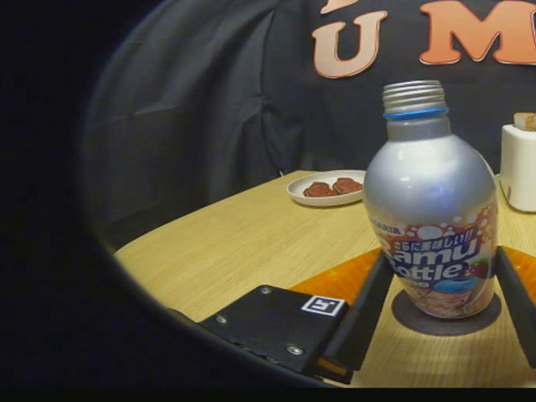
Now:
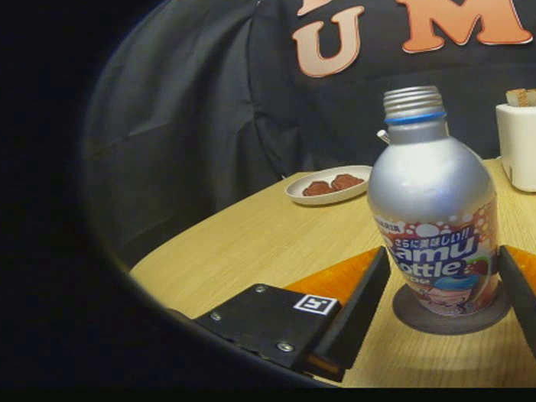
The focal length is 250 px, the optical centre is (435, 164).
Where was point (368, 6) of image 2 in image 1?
[391, 12]
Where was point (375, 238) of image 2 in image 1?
[373, 242]
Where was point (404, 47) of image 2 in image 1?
[420, 58]
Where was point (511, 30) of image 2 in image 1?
[528, 51]
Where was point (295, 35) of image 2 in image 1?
[315, 33]
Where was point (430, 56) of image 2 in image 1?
[445, 70]
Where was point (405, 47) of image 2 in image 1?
[422, 58]
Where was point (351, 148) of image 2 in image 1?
[353, 151]
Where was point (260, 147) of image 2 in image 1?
[262, 142]
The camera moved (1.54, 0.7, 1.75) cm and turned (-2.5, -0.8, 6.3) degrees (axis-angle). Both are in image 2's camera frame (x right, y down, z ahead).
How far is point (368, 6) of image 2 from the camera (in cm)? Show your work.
In image 1: (391, 12)
Lens distortion: too large to triangulate
Depth ≈ 72.6 cm
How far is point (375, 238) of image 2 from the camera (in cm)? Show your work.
In image 1: (373, 242)
Lens distortion: too large to triangulate
Depth ≈ 35.3 cm
